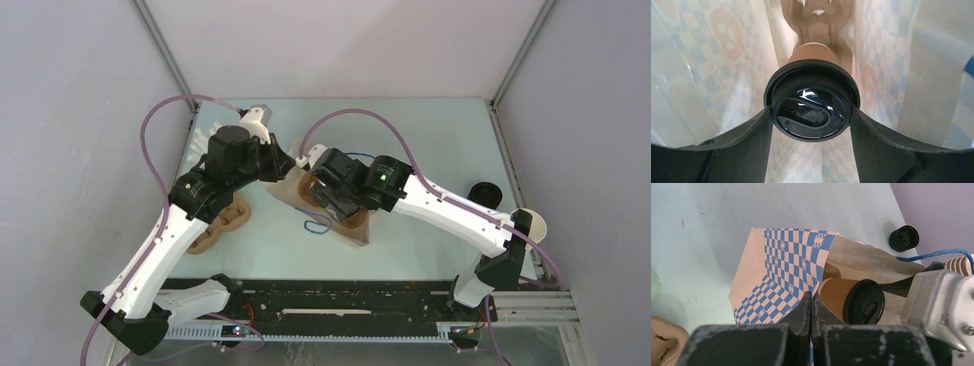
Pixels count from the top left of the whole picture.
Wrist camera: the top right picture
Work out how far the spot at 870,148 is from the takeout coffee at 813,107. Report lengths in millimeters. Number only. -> 60
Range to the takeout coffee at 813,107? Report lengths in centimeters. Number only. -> 13.9
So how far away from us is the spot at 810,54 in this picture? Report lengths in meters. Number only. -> 0.154
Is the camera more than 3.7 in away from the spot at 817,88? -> Yes.
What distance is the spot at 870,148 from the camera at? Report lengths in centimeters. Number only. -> 9.3
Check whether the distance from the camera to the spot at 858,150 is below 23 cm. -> Yes.
